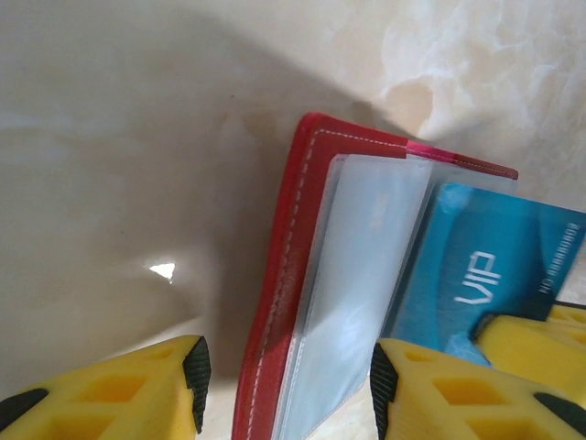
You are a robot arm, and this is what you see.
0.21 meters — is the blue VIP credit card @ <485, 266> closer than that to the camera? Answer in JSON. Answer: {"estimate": true}
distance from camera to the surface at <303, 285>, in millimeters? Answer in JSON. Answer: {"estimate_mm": 87}
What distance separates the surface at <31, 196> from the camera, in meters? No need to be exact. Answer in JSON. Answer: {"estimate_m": 0.07}
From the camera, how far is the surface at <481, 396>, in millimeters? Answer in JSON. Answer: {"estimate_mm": 69}
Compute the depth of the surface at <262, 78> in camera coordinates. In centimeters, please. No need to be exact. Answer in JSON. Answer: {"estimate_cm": 9}
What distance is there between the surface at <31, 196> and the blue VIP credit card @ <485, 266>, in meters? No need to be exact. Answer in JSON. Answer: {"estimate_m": 0.14}
